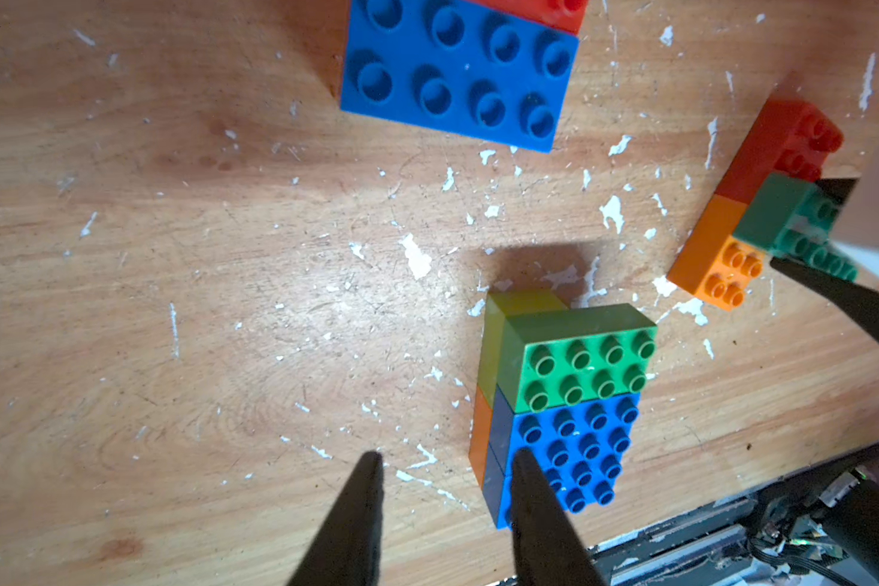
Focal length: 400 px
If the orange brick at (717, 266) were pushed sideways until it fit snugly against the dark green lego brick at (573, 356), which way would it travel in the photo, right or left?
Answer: Left
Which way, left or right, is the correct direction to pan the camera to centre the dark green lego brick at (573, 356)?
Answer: Right
